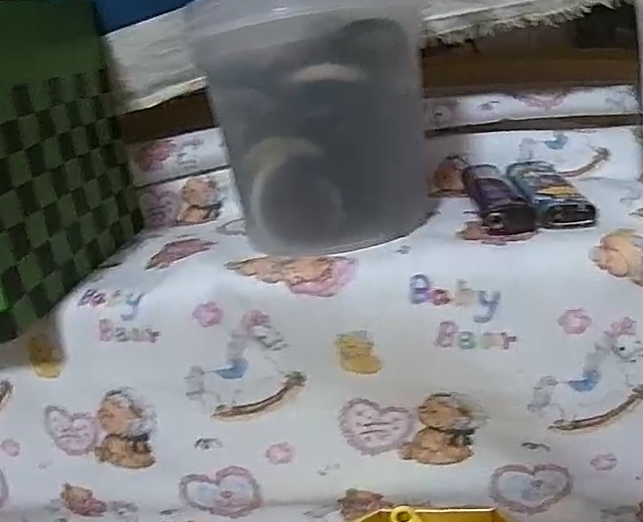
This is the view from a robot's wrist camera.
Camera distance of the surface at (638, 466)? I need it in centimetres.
21.4cm
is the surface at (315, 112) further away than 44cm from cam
no
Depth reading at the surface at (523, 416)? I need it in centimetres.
21.4cm
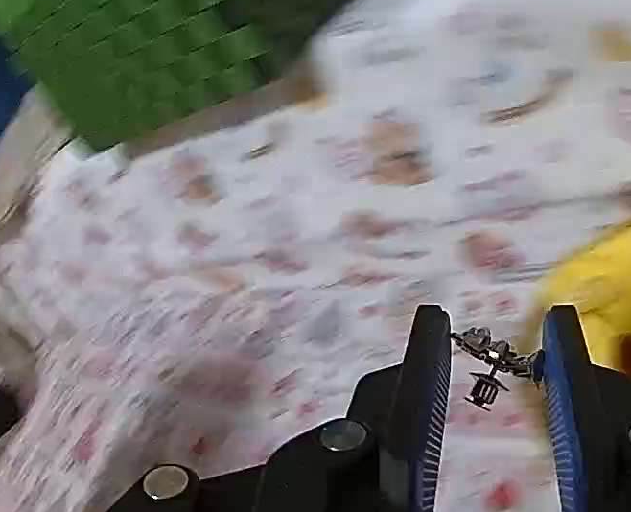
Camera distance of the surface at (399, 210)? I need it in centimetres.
27.6cm
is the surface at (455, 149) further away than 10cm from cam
yes
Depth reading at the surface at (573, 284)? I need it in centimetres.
20.6cm
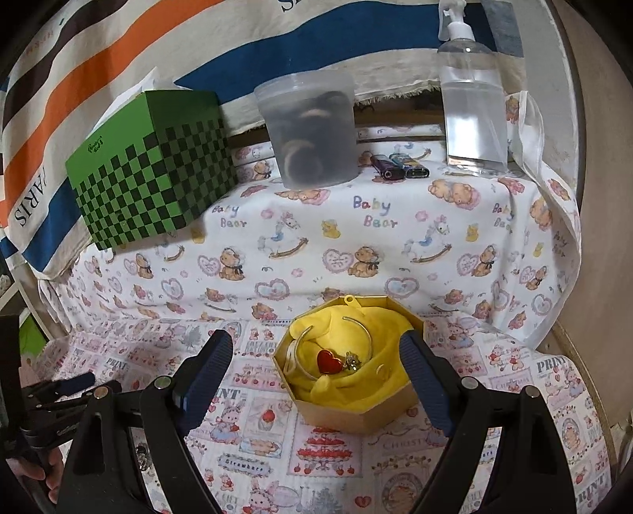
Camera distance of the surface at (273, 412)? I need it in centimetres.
17.9cm
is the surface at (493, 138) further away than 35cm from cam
no
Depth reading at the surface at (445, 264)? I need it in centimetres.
20.7cm
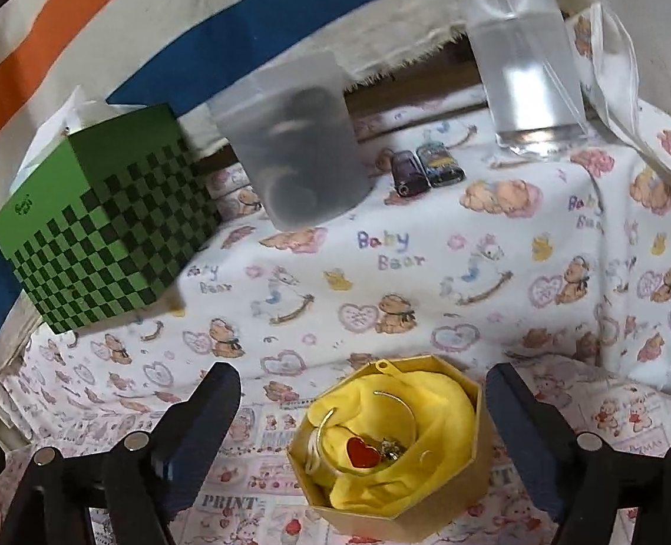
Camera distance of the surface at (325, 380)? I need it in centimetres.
28.6cm
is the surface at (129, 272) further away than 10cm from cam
yes
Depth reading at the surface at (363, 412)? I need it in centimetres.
23.5cm
